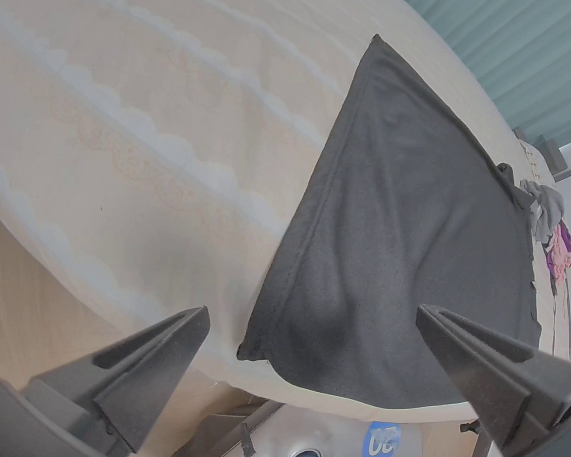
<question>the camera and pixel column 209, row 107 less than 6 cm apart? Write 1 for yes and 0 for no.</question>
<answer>0</answer>
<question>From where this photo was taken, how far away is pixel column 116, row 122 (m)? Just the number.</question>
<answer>0.104</answer>
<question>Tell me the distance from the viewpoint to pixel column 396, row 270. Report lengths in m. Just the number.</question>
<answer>0.159</answer>
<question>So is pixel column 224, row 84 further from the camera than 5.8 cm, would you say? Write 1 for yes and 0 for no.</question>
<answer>1</answer>
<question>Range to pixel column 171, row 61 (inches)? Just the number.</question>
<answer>4.9</answer>
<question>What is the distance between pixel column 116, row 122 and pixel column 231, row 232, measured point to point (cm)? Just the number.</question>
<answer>9.1</answer>
